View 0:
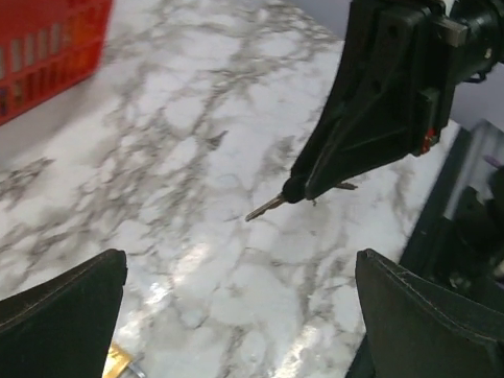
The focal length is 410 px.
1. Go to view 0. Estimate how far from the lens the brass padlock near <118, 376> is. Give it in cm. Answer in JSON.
{"result_cm": 32.9}
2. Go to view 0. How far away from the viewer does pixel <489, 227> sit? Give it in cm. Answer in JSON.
{"result_cm": 51.6}
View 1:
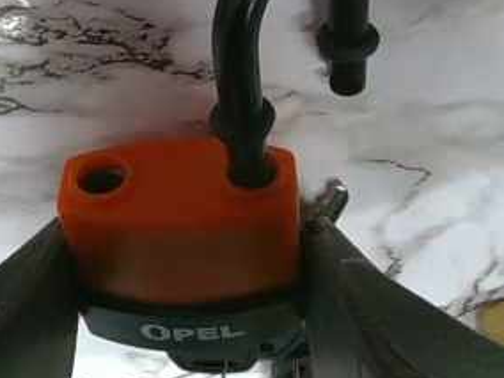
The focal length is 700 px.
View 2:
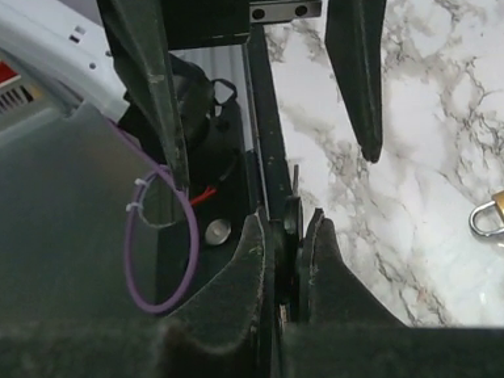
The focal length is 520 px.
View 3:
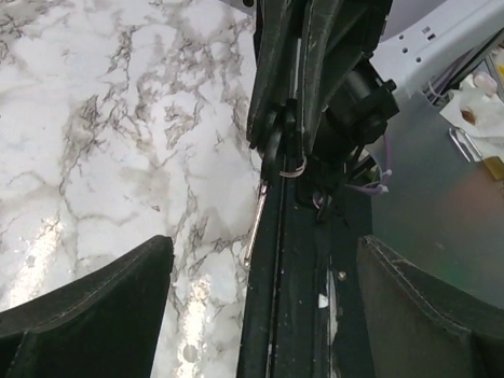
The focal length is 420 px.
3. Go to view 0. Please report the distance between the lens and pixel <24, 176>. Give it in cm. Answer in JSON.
{"result_cm": 41.1}
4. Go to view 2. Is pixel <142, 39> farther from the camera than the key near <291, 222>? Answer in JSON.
{"result": true}
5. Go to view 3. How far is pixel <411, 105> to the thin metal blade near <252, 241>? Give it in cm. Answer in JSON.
{"result_cm": 47.5}
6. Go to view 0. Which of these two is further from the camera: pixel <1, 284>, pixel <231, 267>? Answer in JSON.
{"result": "pixel <231, 267>"}
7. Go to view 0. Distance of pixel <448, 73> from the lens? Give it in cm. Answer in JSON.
{"result_cm": 24.1}
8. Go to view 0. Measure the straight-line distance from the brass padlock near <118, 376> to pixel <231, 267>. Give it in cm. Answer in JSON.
{"result_cm": 15.2}
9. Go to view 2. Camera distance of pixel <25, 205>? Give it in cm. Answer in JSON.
{"result_cm": 75.1}
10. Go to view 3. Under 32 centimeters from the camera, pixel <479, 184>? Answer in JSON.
{"result": false}
